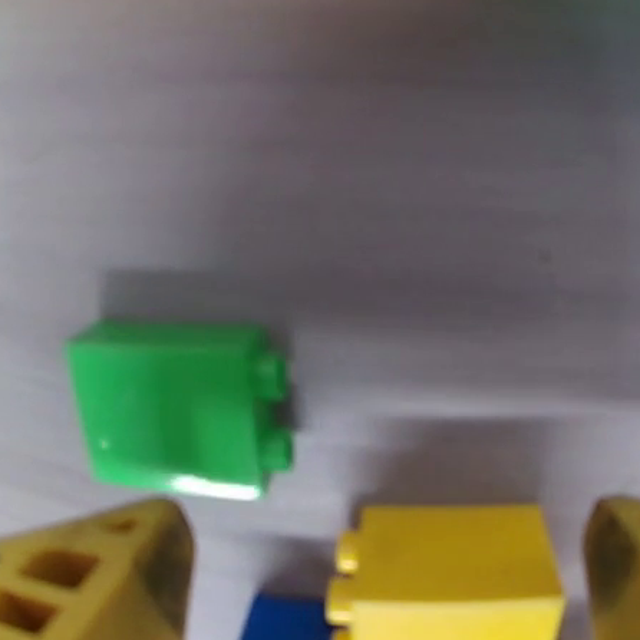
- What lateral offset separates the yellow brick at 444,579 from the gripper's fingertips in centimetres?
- 0.7 cm to the right
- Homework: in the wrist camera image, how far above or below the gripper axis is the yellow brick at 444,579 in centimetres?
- 1.5 cm down
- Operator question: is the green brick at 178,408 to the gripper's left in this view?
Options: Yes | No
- Yes
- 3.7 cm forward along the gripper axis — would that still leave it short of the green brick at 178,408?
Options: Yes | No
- No
